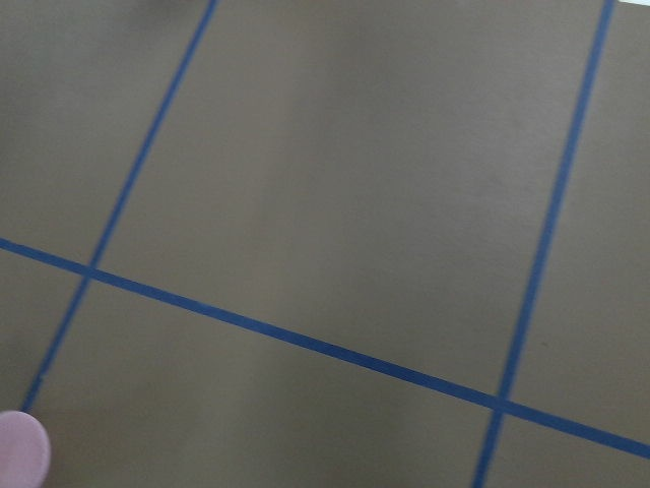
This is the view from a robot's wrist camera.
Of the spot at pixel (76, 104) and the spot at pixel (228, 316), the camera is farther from the spot at pixel (76, 104).
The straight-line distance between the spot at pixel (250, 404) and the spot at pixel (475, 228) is 249mm.
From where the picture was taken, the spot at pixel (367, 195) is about 436mm away.
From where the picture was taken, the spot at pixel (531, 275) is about 397mm away.
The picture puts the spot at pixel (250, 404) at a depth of 401mm.
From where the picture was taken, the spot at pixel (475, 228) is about 414mm away.
